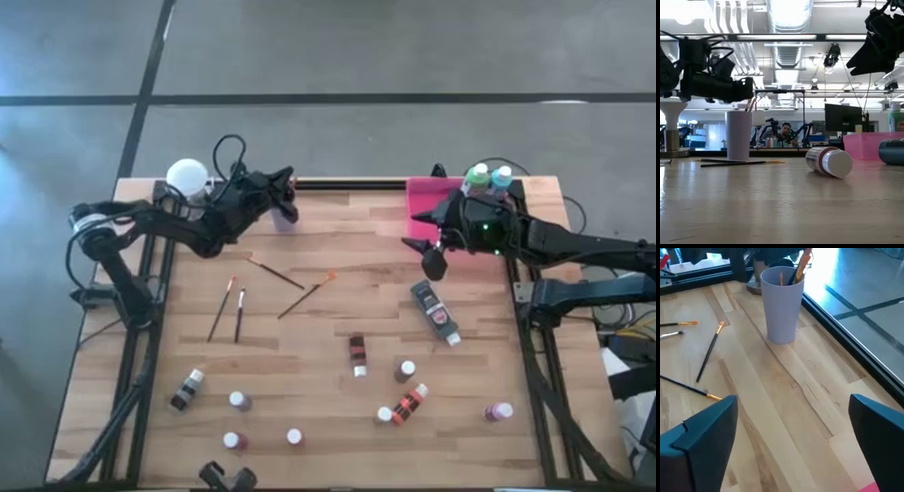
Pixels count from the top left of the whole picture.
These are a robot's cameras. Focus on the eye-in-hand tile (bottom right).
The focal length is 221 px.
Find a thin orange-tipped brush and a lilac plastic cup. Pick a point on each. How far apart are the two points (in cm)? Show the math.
Thin orange-tipped brush: at (799, 264), depth ~ 34.4 cm
Lilac plastic cup: at (782, 305), depth ~ 37.8 cm
Gap across the image ~ 6.1 cm
Depth gap = 37.8 - 34.4 = 3.4 cm
Total distance = sqrt(gap across the image**2 + depth gap**2) = sqrt(6.1**2 + 3.4**2) = 7.0 cm
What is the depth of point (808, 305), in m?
0.53
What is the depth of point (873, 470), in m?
0.09
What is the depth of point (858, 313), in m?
2.03
